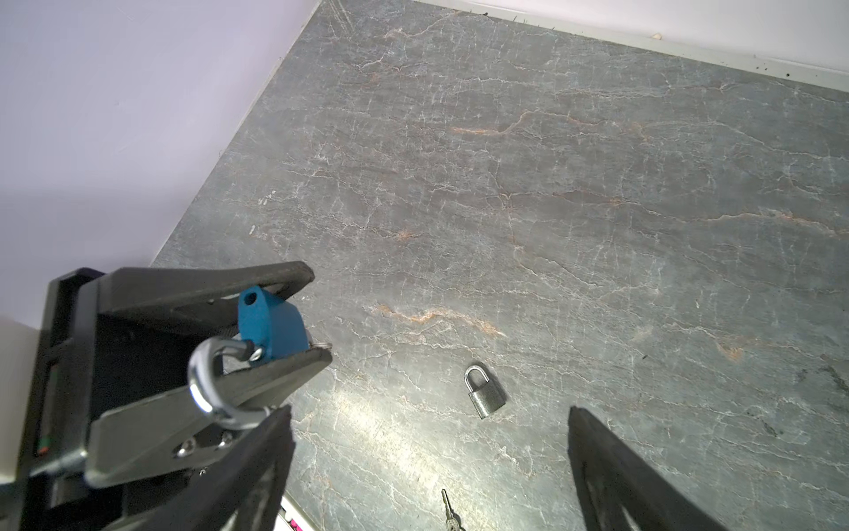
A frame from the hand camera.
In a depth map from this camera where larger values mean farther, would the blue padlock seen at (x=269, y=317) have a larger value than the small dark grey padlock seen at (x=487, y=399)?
no
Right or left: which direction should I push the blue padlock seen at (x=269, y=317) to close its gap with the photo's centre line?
right
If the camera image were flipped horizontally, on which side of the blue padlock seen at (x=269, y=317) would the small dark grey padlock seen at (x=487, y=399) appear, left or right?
left
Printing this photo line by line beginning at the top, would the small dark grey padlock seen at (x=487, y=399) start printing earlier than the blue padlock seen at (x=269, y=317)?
no
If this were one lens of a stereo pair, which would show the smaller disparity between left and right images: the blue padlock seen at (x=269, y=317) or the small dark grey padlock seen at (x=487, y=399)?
the small dark grey padlock
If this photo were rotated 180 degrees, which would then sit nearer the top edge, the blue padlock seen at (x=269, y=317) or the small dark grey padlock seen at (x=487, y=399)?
the small dark grey padlock
